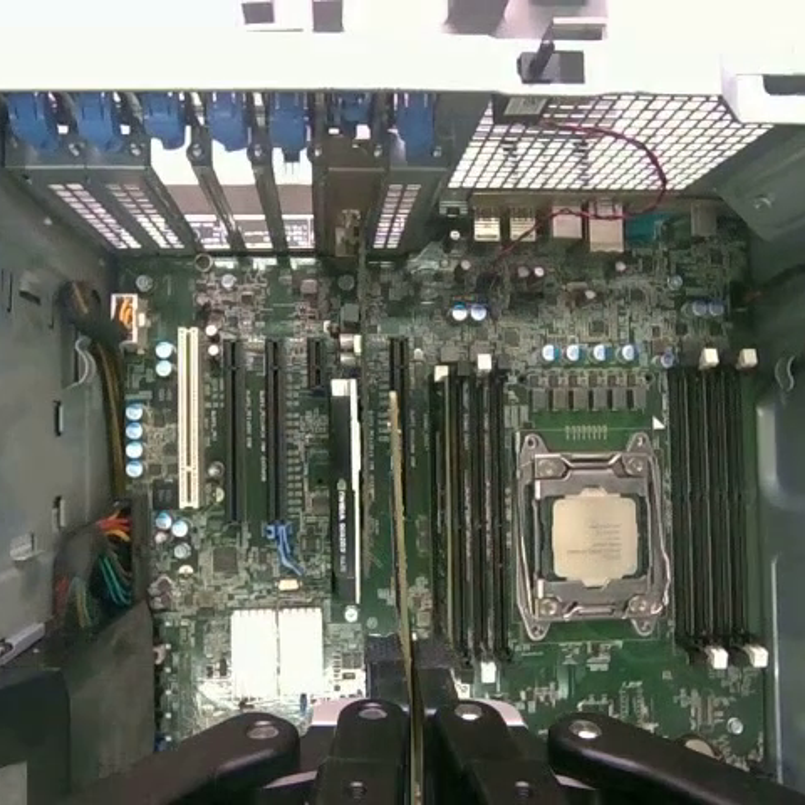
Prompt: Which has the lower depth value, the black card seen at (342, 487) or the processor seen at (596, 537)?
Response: black card

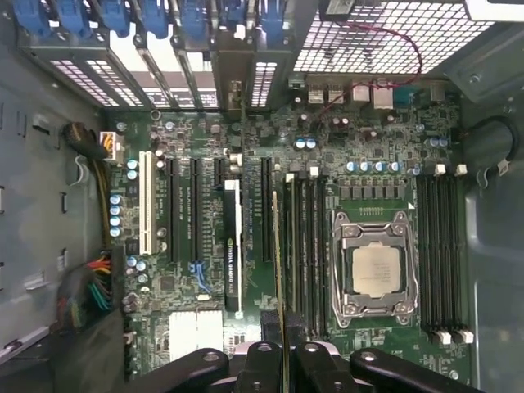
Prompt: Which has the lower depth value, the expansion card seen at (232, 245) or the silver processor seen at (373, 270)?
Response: expansion card

